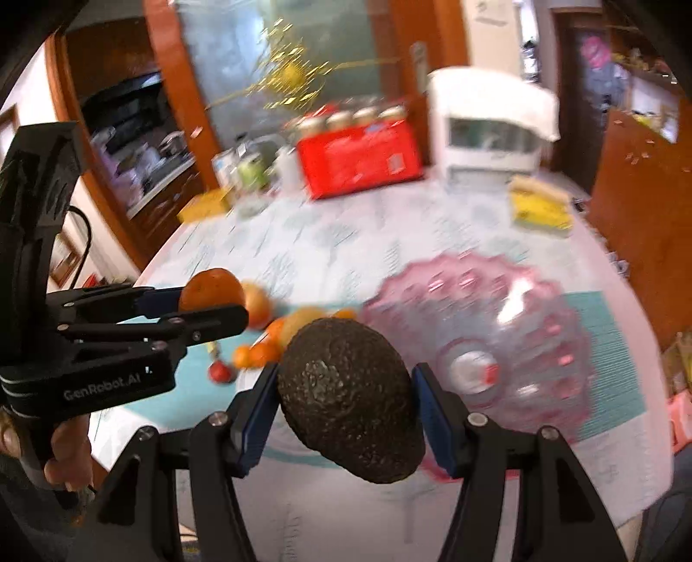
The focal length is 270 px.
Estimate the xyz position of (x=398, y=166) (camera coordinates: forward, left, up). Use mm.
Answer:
(568, -123, 314)

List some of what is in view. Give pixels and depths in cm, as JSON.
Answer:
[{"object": "dark pebbly avocado", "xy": [350, 397], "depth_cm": 8.3}]

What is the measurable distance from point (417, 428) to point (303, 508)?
218 millimetres

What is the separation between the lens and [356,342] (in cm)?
9.7

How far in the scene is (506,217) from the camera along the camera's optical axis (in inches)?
18.32

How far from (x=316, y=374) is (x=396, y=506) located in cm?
22.2

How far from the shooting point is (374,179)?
577mm

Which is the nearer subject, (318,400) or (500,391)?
(318,400)

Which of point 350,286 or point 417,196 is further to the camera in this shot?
point 417,196

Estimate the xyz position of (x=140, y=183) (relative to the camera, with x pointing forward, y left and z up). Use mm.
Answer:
(1136, 1262, 700)

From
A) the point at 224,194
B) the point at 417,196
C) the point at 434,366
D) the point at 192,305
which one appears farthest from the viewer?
the point at 224,194

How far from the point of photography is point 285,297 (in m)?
0.416

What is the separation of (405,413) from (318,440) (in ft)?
0.110

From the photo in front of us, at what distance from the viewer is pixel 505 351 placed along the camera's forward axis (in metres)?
0.283

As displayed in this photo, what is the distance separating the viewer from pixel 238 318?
0.141m

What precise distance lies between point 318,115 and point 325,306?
0.465 m

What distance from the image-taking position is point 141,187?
3.729 feet

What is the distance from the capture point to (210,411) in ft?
0.984
